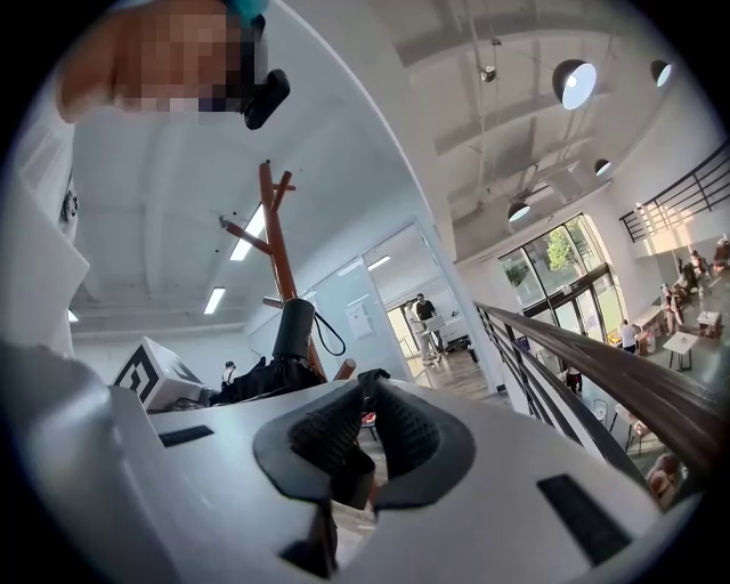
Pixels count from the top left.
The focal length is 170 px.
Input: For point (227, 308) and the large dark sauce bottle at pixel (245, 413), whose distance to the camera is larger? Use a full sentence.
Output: I can't find the large dark sauce bottle in this picture.
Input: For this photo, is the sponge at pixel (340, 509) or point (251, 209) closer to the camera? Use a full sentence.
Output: I'd need a view that shows the sponge, and this one doesn't.
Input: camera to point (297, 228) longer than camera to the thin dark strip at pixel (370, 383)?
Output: yes
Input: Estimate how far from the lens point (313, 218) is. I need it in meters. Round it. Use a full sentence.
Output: The photo places point (313, 218) at a depth of 3.0 m.
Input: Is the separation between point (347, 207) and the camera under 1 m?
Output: no
